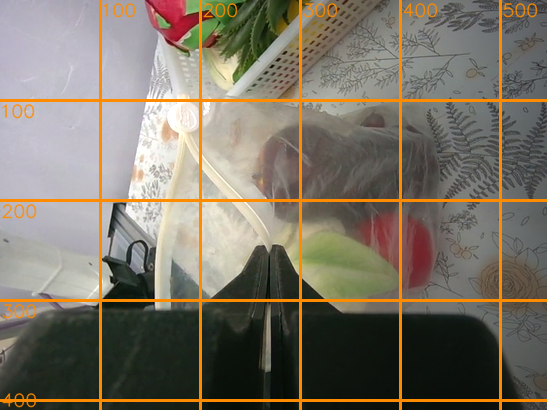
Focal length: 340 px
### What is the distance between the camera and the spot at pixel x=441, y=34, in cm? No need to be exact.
From where the picture was taken, the spot at pixel x=441, y=34 is about 32 cm away.

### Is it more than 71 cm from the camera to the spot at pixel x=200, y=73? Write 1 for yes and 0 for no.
0

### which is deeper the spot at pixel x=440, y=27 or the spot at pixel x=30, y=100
Between the spot at pixel x=440, y=27 and the spot at pixel x=30, y=100, the one lying at greater depth is the spot at pixel x=30, y=100.

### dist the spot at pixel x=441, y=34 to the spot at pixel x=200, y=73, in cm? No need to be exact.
From the spot at pixel x=441, y=34 to the spot at pixel x=200, y=73 it is 31 cm.

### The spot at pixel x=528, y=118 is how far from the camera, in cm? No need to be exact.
From where the picture was taken, the spot at pixel x=528, y=118 is about 27 cm away.

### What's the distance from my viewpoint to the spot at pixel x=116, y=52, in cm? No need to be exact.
The distance between the camera and the spot at pixel x=116, y=52 comes out to 70 cm.

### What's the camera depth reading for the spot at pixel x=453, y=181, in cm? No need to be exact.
The z-distance from the camera to the spot at pixel x=453, y=181 is 31 cm.

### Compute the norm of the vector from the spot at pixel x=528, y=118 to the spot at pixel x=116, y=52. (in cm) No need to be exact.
Measured point to point, the spot at pixel x=528, y=118 and the spot at pixel x=116, y=52 are 74 cm apart.

